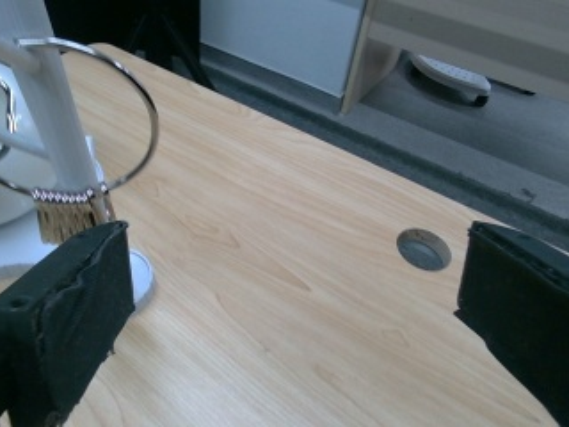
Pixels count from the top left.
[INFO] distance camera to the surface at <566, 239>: 1298 mm.
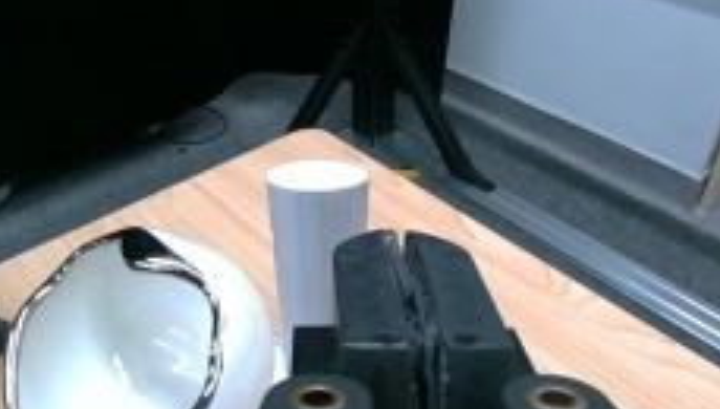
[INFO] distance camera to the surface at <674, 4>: 1401 mm.
